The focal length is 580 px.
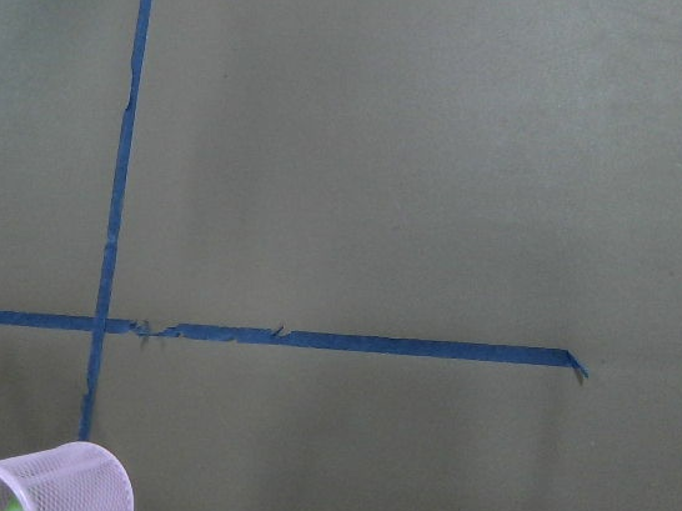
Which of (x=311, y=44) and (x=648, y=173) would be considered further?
(x=311, y=44)

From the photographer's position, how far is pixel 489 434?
0.34m

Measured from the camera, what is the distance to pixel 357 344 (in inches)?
14.38

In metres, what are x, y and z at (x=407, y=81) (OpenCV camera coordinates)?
(0.045, -0.118, 0.390)

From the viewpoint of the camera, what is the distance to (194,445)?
372 mm

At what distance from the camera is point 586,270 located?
34.9 centimetres

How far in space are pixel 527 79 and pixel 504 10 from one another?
5.3 cm

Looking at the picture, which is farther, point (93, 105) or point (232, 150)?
point (93, 105)

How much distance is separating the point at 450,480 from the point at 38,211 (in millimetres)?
344

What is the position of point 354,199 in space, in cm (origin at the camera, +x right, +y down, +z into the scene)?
(0.9, -3.7, 38.3)

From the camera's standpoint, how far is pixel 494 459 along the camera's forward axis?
0.34m

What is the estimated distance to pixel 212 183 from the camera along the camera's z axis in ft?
1.32

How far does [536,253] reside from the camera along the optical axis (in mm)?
356

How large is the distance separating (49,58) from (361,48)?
25.3 centimetres

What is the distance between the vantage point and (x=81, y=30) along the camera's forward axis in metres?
0.45

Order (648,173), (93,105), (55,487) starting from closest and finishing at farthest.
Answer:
(55,487) → (648,173) → (93,105)

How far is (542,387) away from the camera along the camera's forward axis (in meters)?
0.34

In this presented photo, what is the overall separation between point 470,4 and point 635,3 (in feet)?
0.34

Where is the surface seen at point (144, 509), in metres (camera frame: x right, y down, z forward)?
(-0.126, 0.162, 0.371)

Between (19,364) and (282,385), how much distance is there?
195 millimetres

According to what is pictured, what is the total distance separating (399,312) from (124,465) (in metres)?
0.21

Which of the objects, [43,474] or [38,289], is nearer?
[43,474]

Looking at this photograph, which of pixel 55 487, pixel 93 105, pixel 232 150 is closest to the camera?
pixel 55 487
